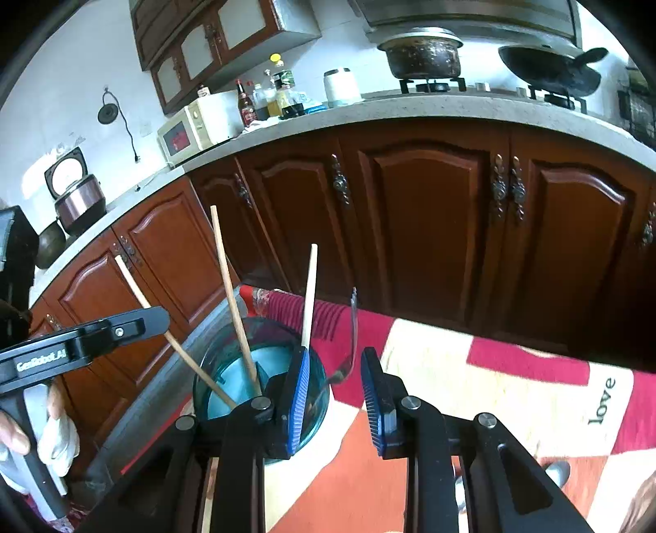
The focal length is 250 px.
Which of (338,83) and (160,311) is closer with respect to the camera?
(160,311)

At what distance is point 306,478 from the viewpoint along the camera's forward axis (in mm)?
222

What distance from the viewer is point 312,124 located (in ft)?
1.716

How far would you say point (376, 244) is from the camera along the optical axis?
720mm

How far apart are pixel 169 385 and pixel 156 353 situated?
7.04 inches

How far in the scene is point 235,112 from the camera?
1.009 m

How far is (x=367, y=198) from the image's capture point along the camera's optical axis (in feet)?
2.054

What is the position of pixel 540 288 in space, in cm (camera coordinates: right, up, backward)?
(55.5, 0.8, -49.7)

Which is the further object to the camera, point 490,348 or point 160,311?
point 490,348

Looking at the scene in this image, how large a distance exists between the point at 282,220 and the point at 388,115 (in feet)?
1.734

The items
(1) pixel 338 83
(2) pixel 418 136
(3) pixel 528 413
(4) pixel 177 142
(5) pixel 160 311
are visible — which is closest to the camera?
(5) pixel 160 311

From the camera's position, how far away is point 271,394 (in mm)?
90

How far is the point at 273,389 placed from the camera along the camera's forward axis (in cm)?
9.3

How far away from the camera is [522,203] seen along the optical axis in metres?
0.406

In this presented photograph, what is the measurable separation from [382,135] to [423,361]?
1.587ft

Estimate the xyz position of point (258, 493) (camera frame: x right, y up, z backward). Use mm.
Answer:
(-18, -51, -48)

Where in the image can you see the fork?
[354,332]

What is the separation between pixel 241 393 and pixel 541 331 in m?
0.809
